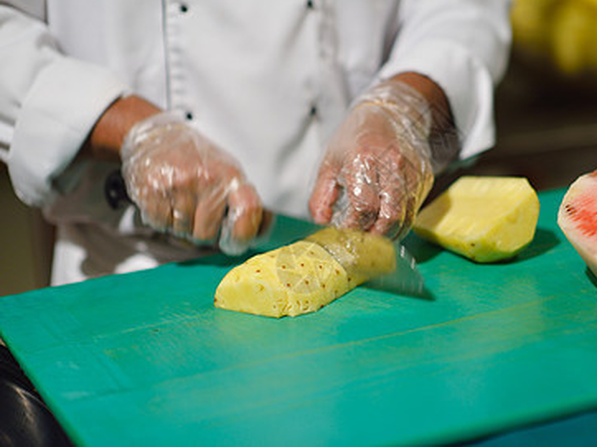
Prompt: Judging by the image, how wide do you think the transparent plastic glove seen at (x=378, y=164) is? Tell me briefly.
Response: 10.2 cm wide.

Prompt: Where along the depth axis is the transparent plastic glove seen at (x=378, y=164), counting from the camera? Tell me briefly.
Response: Maybe 111.0 cm.

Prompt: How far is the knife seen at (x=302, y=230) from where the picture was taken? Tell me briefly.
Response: The depth is 111.6 cm.

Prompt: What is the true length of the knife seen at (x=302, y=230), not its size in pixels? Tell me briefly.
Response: Best guess, 30.6 cm.

